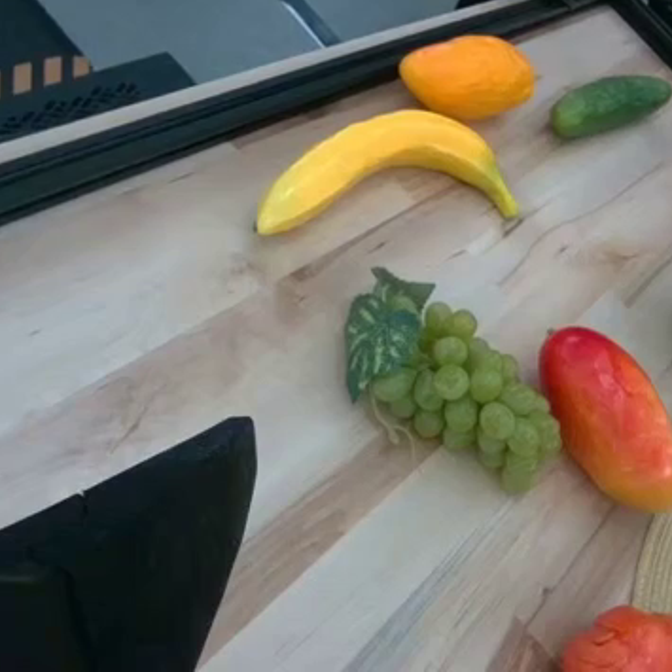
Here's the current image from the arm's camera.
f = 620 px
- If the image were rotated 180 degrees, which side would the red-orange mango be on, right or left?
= left
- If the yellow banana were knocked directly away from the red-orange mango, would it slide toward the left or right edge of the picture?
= left
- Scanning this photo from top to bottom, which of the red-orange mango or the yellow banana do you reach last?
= the red-orange mango
